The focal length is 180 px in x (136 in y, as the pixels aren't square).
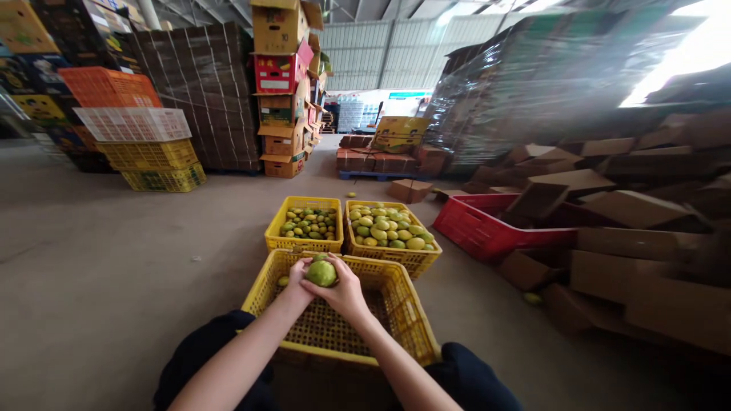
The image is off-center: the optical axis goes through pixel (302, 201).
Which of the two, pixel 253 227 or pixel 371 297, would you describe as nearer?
pixel 371 297

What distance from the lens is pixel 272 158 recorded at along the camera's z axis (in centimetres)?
202.3

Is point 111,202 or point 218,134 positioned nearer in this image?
point 111,202

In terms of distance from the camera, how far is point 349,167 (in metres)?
2.058

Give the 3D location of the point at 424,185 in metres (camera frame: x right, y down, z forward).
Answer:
(1.112, -0.195, 1.656)

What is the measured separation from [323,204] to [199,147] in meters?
1.800

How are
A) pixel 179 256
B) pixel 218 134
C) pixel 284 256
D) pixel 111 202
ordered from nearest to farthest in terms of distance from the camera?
pixel 284 256
pixel 179 256
pixel 111 202
pixel 218 134

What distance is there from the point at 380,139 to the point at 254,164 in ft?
5.271

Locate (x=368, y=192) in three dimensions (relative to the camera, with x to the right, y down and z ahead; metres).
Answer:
(0.718, -0.128, 1.977)

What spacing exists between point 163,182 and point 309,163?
1.884 m

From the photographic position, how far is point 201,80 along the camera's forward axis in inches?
65.02

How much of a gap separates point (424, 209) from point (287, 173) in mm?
1534

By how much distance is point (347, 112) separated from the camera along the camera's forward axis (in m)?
6.896

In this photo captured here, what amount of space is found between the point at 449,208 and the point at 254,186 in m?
1.749

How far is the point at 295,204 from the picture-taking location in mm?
1206

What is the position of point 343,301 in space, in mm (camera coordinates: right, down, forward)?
(66, 217, 294)

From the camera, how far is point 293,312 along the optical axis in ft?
0.986

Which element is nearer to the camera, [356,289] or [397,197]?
[356,289]

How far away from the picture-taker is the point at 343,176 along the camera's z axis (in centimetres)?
205.6

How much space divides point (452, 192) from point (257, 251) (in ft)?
6.153

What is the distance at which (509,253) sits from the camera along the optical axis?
959mm

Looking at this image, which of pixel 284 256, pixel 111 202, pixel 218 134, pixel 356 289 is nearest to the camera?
pixel 356 289

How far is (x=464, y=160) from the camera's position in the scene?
2.130 meters
